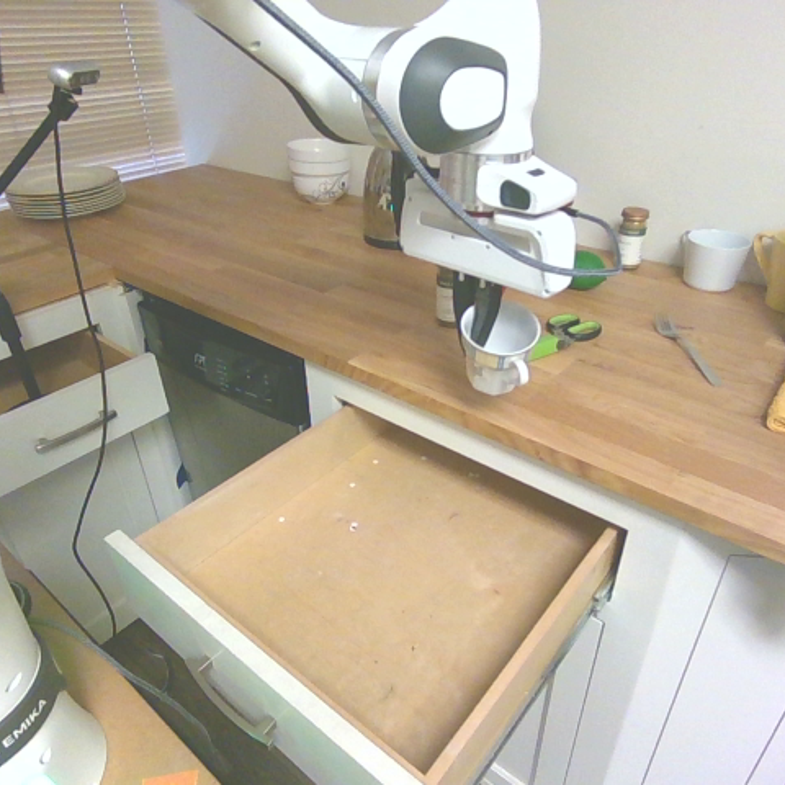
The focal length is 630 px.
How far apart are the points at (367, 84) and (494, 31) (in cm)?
11.2
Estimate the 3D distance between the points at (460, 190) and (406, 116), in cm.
11.8
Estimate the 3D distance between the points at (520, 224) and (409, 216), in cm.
14.6
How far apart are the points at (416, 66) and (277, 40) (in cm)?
12.0
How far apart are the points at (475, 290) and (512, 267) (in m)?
0.06
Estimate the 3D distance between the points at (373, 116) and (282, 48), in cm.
9.2
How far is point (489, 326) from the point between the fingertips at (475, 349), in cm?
3.5
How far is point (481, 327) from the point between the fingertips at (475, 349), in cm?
3.9
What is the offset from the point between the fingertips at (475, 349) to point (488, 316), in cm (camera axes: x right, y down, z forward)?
0.9, -3.2, -3.7
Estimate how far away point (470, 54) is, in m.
0.48
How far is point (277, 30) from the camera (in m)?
0.50
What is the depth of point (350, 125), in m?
0.55
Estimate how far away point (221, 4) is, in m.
0.43
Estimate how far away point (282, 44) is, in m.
0.51
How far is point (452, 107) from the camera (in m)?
0.49
